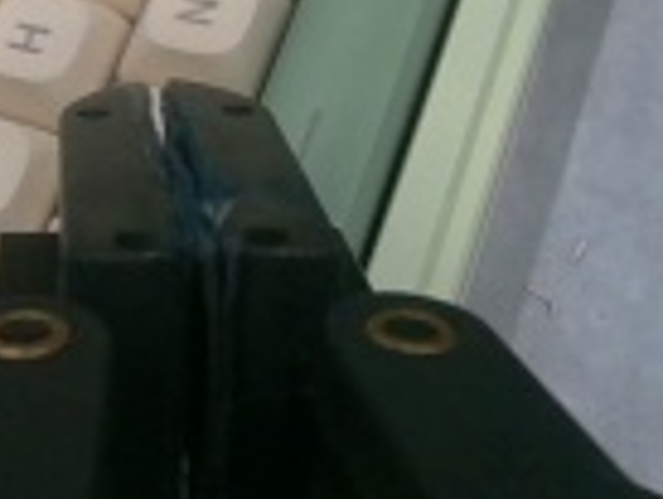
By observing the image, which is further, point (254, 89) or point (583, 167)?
point (583, 167)

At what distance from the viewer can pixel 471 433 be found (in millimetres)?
71

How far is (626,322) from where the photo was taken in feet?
0.481

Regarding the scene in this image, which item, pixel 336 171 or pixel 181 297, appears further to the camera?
pixel 336 171

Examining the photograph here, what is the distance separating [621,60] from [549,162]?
0.019m

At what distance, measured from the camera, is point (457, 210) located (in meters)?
0.131

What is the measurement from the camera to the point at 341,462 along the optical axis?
0.080 m

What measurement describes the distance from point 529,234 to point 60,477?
0.099m

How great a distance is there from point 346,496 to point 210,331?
0.67 inches

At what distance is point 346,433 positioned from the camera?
76 millimetres

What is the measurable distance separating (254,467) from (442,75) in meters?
0.064

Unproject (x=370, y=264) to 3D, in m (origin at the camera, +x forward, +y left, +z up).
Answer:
(0.126, -0.004, -0.002)

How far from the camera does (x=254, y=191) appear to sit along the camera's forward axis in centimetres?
9.2

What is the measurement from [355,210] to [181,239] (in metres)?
0.039

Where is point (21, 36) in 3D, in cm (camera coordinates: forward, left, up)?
(12.8, 3.9, 2.7)

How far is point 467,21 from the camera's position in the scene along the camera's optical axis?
138 millimetres

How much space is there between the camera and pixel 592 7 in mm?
163

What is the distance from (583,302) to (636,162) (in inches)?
0.85

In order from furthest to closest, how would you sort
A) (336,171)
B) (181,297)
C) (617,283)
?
(617,283)
(336,171)
(181,297)

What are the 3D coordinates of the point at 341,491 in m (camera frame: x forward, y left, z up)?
(0.082, 0.000, -0.018)

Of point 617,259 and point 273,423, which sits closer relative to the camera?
point 273,423

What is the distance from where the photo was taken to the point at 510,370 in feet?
0.256

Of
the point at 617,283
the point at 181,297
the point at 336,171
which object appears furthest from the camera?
the point at 617,283
